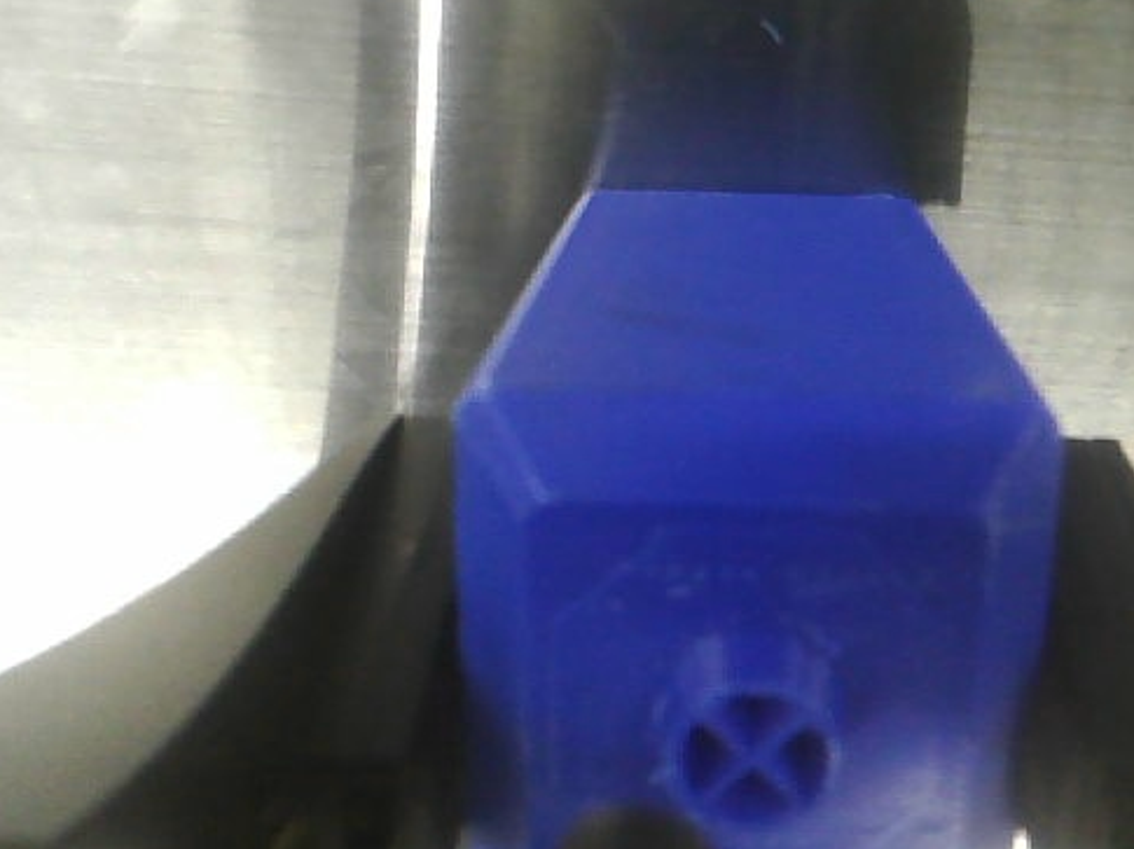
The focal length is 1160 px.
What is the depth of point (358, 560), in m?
0.09
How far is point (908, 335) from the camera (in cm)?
9.7
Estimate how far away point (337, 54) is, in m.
0.14
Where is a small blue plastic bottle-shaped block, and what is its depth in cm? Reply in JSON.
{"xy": [758, 457], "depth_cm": 8.0}
